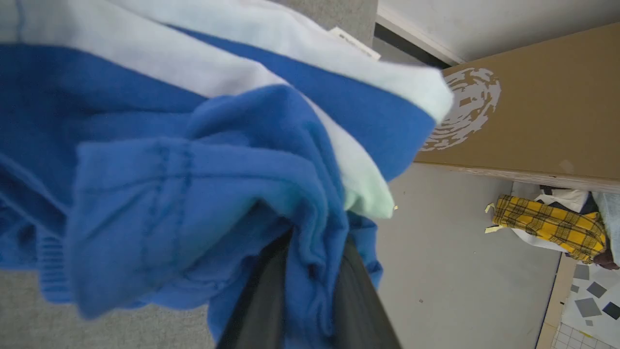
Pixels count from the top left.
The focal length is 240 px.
### Tell me how far it is between the spot at (451, 319) and the grey floor near (451, 271).
[A] 13.7 in
[B] 3.5 in
[C] 6.9 in
C

### farther from camera: the grey floor near (451, 271) or the spot at (395, 19)?
[A] the grey floor near (451, 271)
[B] the spot at (395, 19)
A

### What's the z-distance of the spot at (440, 225) from the camera?
[A] 13.2 in
[B] 60.8 in
[C] 28.4 in
C

### Give the depth of the spot at (451, 319) relative to the camera.
[A] 30.8 in
[B] 9.8 in
[C] 17.4 in
[D] 54.8 in
A

### What distance is the spot at (474, 288) from the camera at?
[A] 16.7 in
[B] 32.4 in
B

### Where along the depth axis is the spot at (453, 209), counting from the camera?
[A] 29.1 in
[B] 213.1 in
[C] 109.7 in
[D] 56.5 in
A

### Distance, the spot at (440, 225) to the spot at (405, 282)?
[A] 4.4 in
[B] 2.5 in
[C] 7.9 in
C

### Depth comparison between the spot at (405, 282) and the spot at (528, 19): which is farther?
[A] the spot at (528, 19)
[B] the spot at (405, 282)
B

